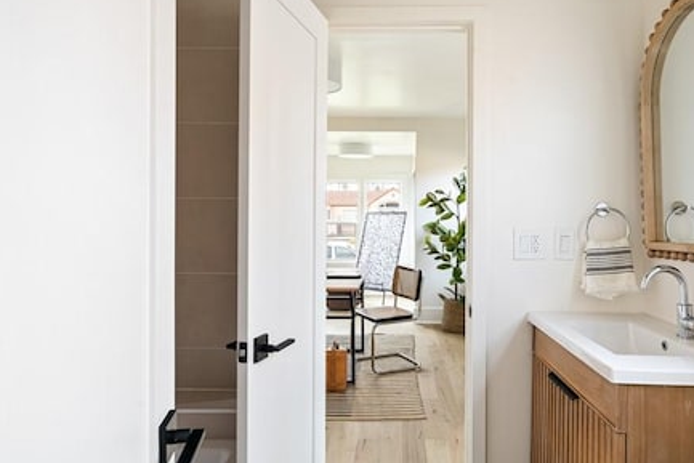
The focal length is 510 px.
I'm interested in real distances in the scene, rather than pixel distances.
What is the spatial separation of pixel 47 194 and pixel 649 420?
1.38 m

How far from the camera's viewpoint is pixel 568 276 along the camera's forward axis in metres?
2.03

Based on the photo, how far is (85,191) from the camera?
64 cm

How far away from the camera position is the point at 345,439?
304 cm

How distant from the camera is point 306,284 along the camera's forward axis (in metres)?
1.87

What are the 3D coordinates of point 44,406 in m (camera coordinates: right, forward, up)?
(-0.32, 0.57, -0.18)

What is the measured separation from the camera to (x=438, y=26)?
6.79ft

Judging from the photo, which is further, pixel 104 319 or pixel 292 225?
pixel 292 225

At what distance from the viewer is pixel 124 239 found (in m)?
0.74

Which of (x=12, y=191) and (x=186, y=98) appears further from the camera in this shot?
(x=186, y=98)

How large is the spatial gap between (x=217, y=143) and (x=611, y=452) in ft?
5.54

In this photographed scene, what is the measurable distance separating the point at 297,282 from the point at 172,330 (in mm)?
883

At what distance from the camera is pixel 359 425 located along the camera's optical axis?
3239mm

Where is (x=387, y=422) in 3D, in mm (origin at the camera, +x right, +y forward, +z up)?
(263, 3276, -1213)

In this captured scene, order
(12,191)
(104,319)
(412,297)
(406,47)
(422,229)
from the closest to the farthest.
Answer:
(12,191), (104,319), (406,47), (412,297), (422,229)

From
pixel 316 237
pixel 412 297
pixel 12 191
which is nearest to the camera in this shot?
pixel 12 191

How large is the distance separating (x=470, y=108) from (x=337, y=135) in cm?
451

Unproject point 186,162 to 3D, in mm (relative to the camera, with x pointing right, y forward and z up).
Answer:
(-628, 2055, 274)

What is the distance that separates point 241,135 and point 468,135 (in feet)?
3.41

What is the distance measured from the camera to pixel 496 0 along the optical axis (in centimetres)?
202

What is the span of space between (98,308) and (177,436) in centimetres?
31

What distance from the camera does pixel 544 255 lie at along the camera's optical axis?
204 centimetres
